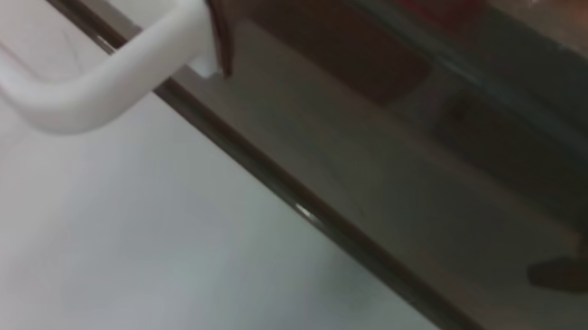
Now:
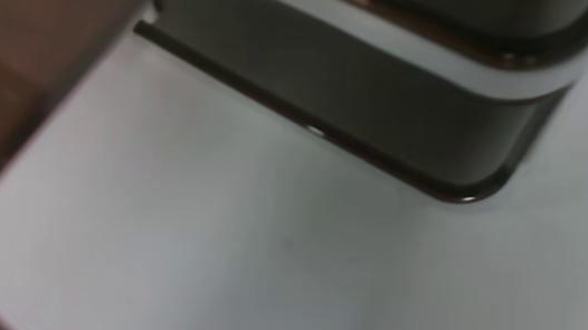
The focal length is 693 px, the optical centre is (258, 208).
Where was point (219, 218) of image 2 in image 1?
[383, 322]
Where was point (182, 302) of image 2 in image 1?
out of view
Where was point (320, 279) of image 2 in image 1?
out of view
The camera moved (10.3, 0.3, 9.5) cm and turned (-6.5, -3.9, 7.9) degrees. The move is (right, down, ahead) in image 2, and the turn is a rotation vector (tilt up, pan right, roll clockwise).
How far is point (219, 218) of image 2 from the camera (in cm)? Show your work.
In image 1: (383, 322)
Lens distortion: small
Corrected for the turn = (383, 322) rotated by (6.5, 3.9, -7.9) degrees = (440, 222)
Shift in x = 440 - 219 = 221 px
Pixels from centre = 440 - 258 = 182 px
Depth = (focal length * move right - pixels from centre * move ahead) / shift = (693 * 10.3 - 182 * 9.5) / 221 = (7137.9 - 1729) / 221 = 5408.9 / 221 = 24.5 cm
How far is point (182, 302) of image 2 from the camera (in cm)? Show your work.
In image 1: out of view, so can't triangulate
Estimated depth ≈ 24.1 cm
